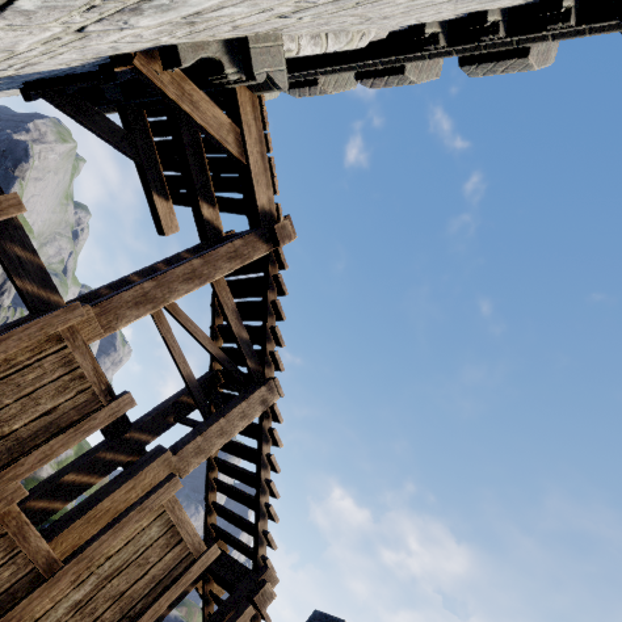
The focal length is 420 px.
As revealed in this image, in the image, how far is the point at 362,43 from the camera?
23.1ft

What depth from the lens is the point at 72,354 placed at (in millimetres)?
3575

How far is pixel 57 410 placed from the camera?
136 inches

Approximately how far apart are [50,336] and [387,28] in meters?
7.02

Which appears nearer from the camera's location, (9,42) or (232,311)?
(9,42)

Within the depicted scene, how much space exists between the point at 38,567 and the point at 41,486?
7.68ft

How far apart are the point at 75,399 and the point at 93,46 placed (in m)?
2.90

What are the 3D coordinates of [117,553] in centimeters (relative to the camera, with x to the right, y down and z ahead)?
(-188, 235, 378)

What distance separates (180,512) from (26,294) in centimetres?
327

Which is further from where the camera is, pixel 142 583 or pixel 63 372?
pixel 142 583

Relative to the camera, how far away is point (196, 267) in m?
5.29

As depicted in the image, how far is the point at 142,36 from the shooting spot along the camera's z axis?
3.40 m

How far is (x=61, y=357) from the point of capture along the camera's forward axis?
351 centimetres

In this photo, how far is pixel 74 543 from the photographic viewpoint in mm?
4136

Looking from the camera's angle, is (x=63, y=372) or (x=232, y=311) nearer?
(x=63, y=372)

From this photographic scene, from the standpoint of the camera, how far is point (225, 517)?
6860mm

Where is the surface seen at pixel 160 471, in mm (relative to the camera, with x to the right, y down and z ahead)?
(-1829, 1968, 4850)

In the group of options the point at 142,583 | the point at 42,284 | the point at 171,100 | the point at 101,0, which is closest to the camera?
the point at 101,0

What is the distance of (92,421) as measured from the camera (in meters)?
3.62

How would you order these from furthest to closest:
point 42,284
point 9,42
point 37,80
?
point 37,80 → point 42,284 → point 9,42

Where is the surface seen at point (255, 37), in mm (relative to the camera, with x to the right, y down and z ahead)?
(-611, -2871, 4764)

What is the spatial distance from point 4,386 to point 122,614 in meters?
2.52

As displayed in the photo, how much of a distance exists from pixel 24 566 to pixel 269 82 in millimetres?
5483
